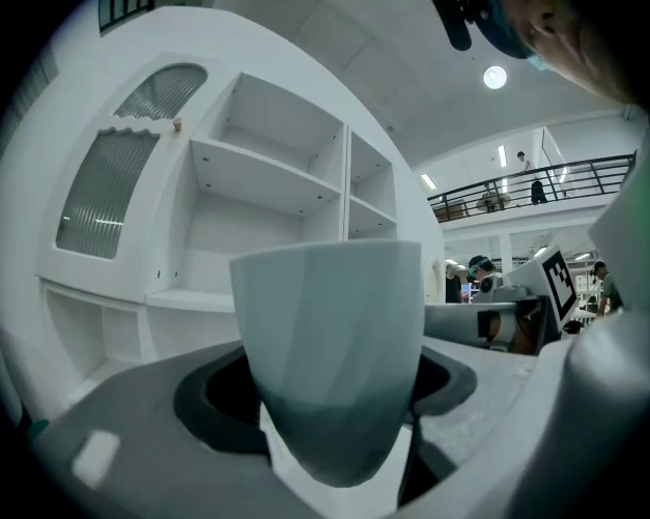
How far off is the point at x=432, y=157 from the cup @ x=333, y=355 in millimeters?
Between the cup @ x=333, y=355 and the point at x=432, y=157, the distance is 4812mm.

Camera-to-cup @ x=333, y=355 range in millimeters?
The photo places the cup @ x=333, y=355 at a depth of 48mm.

Compared with the point at x=448, y=185, is the point at x=278, y=244 closer to the camera? (yes/no)
Yes.

